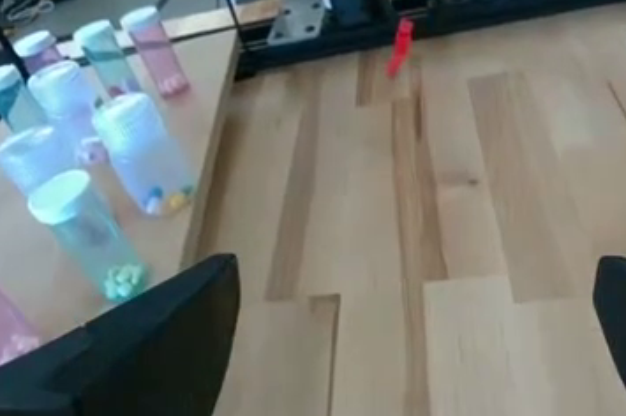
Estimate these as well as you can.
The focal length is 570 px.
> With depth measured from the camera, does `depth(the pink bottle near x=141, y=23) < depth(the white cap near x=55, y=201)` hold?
no
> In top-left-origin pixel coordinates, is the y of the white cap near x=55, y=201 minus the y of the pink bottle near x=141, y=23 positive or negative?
positive
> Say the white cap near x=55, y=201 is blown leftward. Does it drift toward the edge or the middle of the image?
the edge
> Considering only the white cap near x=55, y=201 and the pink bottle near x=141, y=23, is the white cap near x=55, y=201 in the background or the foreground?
the foreground
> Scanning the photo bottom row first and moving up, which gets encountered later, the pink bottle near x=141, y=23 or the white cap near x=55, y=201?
the pink bottle
